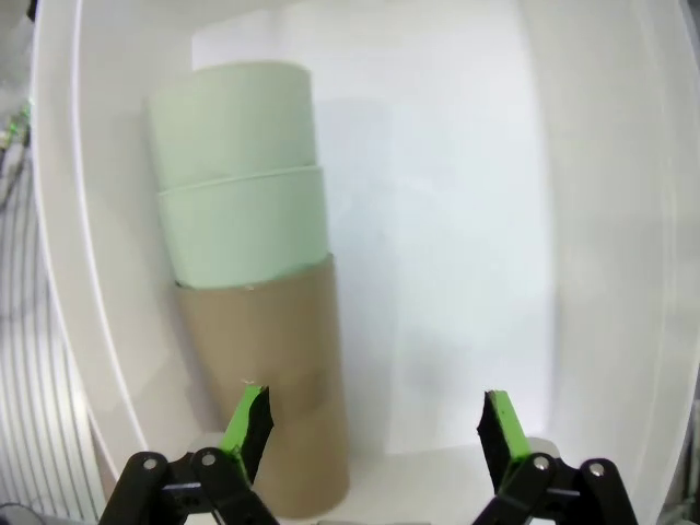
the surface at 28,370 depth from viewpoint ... 17.8 in
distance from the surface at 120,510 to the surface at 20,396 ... 24.2 in
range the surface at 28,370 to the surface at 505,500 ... 26.0 in
